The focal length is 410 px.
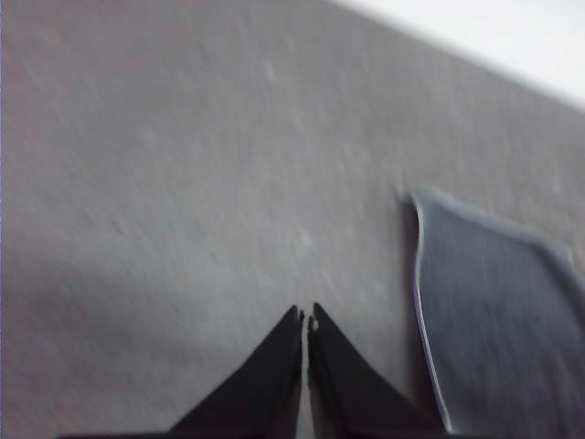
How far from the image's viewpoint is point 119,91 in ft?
1.264

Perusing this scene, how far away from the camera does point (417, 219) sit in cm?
44.3

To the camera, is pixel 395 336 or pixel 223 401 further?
pixel 395 336

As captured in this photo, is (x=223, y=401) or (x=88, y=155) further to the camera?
(x=88, y=155)

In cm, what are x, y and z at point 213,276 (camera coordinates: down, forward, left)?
(4.4, 31.7, 6.9)

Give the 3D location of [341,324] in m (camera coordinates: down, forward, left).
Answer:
(0.085, 0.335, -0.030)

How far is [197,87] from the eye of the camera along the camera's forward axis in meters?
0.429

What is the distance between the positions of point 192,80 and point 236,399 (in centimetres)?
40.7

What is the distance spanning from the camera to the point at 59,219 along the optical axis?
0.978ft

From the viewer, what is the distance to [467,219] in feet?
1.556

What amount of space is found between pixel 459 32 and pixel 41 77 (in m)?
0.620

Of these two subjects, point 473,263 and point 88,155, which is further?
point 473,263

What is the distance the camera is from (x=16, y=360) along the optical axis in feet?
0.785

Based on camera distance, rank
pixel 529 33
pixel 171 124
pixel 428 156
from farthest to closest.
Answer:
pixel 529 33 > pixel 428 156 > pixel 171 124

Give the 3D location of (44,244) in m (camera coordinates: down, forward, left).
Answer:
(0.018, 0.284, 0.177)

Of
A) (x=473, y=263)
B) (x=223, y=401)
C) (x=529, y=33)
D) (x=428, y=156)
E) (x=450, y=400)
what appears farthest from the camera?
(x=529, y=33)

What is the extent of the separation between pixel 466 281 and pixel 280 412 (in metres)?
0.380

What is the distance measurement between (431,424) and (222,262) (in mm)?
269

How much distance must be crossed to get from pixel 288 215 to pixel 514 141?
42.1cm

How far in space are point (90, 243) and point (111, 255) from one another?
1.6 centimetres

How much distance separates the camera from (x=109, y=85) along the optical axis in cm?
38.4

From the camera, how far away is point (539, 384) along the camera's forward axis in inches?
14.74

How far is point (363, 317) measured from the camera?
346 mm
